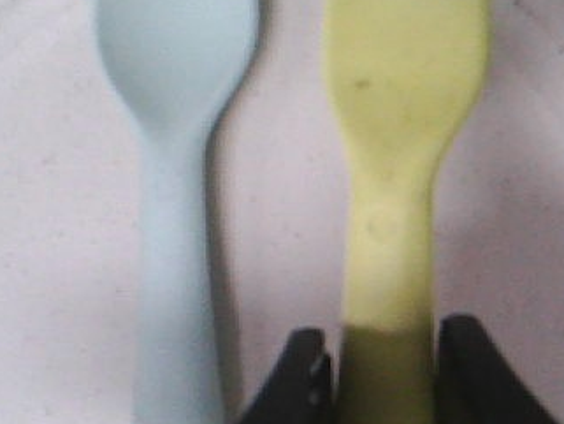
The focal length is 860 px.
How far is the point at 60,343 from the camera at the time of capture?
0.185 m

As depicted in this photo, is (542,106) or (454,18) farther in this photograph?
(542,106)

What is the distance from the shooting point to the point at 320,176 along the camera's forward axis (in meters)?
0.173

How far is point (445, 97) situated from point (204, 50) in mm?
68

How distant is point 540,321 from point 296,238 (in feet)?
0.167

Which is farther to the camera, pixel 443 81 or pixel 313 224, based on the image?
pixel 313 224

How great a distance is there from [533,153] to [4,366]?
0.116 metres

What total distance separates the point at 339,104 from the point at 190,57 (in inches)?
2.33

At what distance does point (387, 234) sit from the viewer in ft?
0.378

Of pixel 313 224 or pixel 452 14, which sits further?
pixel 313 224

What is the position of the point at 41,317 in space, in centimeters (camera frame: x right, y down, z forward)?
(-4.9, 2.1, 18.6)

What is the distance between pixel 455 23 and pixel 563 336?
75 mm

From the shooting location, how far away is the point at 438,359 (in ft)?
0.345

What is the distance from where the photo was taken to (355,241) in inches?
4.64

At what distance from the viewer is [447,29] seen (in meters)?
0.121

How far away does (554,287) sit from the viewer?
16.7cm

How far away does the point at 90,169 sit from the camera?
186mm

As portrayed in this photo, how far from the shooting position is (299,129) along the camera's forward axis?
17.4 cm

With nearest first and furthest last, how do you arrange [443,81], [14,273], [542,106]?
[443,81] < [542,106] < [14,273]

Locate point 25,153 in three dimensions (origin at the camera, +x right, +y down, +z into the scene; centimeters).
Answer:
(-5.3, -1.2, 18.9)

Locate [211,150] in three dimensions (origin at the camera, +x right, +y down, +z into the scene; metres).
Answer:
(-0.014, -0.012, 0.177)

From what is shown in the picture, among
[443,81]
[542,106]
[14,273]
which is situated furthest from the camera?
[14,273]
